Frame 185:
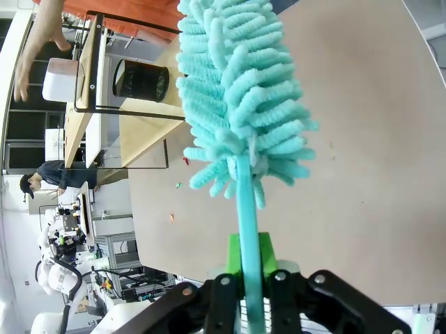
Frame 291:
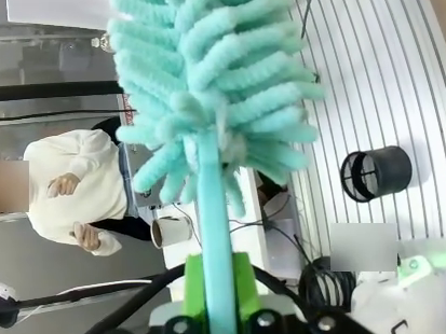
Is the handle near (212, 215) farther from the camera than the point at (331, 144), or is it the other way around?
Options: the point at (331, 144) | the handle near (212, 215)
the point at (331, 144)
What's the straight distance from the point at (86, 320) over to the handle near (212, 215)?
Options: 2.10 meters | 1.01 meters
2.10 meters
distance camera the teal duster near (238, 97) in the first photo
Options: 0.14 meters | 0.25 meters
0.14 meters
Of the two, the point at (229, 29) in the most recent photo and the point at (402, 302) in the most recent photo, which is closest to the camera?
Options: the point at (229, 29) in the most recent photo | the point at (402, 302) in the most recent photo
the point at (229, 29) in the most recent photo
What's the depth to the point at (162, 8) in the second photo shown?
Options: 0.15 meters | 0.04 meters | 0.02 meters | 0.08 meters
0.15 meters
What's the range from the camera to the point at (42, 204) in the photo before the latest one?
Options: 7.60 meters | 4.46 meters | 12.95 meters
4.46 meters
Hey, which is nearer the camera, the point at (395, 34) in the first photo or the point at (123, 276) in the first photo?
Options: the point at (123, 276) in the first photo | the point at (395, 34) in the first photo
the point at (395, 34) in the first photo
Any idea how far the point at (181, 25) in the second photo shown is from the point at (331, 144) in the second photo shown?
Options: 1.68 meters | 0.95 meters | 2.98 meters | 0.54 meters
0.54 meters
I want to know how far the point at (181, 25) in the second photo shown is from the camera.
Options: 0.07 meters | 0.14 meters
0.14 meters
